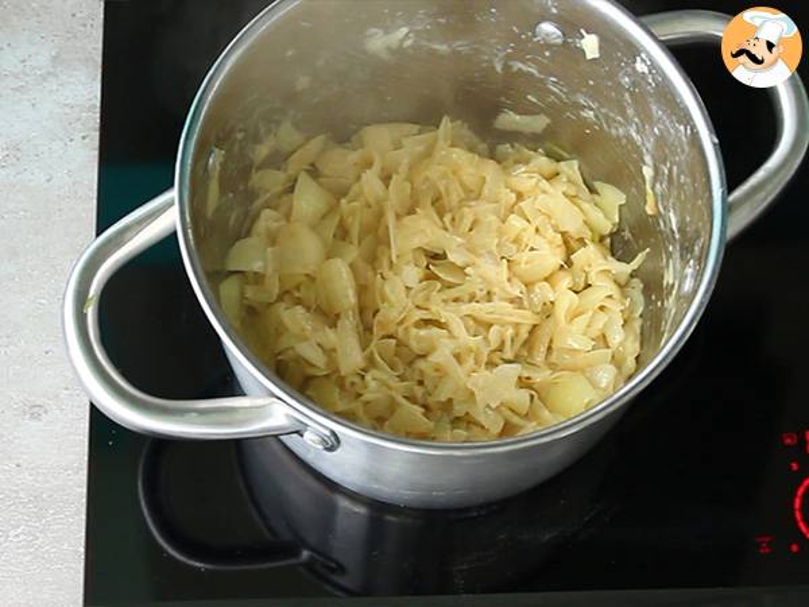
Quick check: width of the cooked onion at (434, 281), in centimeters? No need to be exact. approx. 18 cm
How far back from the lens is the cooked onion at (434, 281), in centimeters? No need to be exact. approx. 78 cm
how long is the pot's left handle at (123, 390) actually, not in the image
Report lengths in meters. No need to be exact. approx. 0.12 m
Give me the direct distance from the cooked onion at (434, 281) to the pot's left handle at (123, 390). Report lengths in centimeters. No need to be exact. approx. 18 cm
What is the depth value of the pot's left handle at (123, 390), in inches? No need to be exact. approx. 26 in
